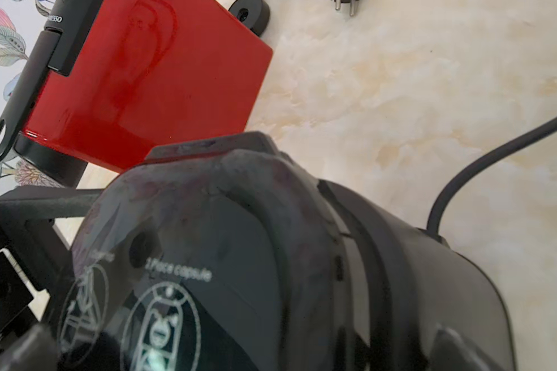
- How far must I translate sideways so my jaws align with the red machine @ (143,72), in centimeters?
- 9.2cm to the left
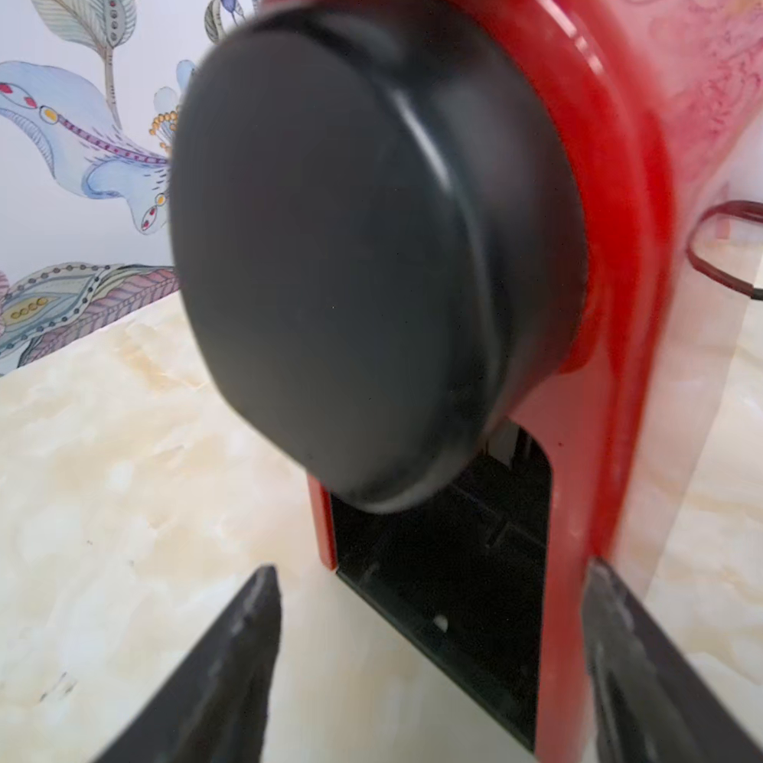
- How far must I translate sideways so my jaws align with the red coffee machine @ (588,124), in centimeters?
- 1.9cm to the right
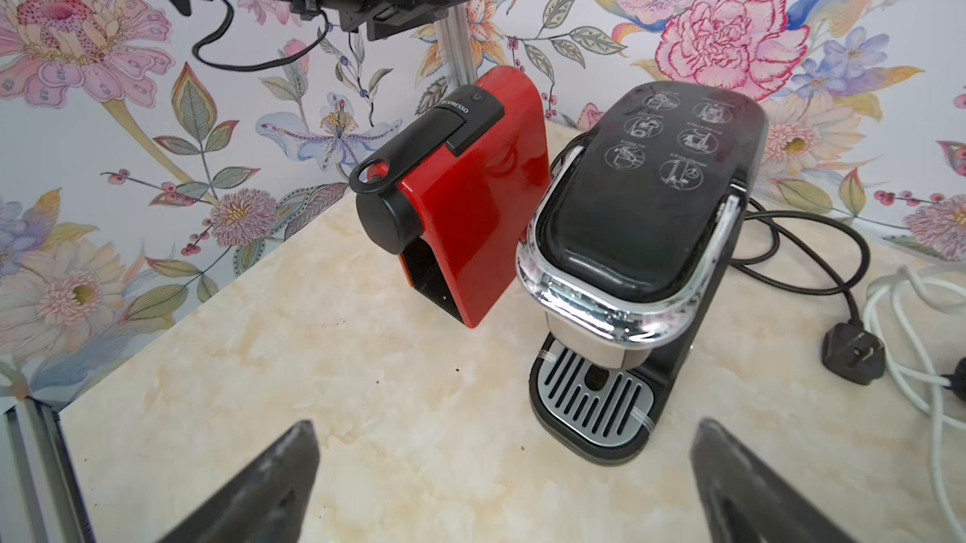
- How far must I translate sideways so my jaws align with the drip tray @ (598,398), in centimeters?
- 8.5cm to the right
